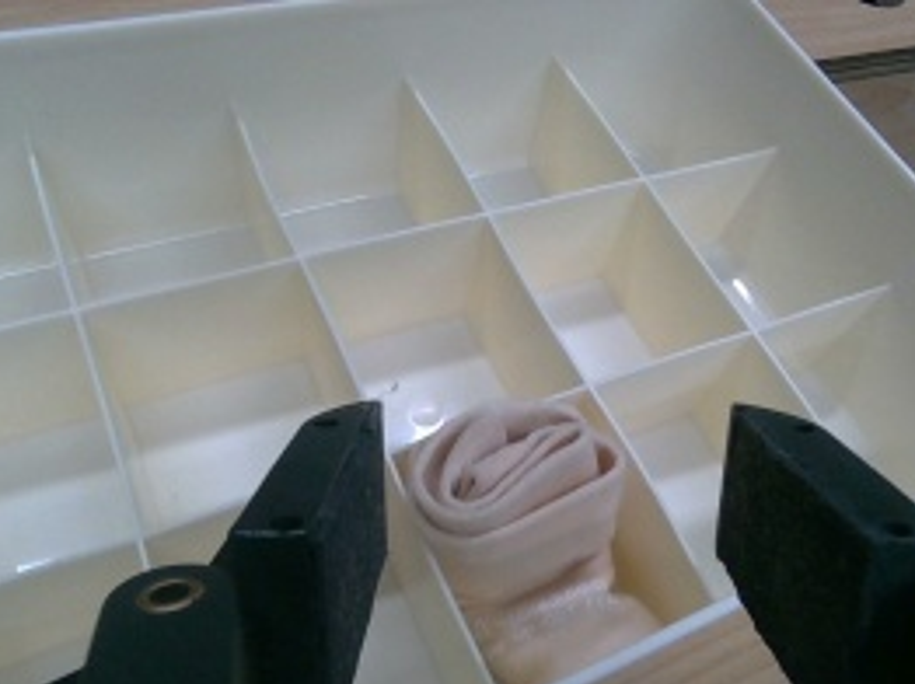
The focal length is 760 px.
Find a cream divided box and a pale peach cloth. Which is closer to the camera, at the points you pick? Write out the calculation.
Cream divided box: at (134, 235), depth ≈ 24.9 cm
Pale peach cloth: at (515, 479), depth ≈ 16.5 cm
Comparison: 16.5 < 24.9
Closer to the camera: pale peach cloth
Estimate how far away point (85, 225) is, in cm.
23.8
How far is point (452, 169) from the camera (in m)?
0.236
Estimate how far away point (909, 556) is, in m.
0.069
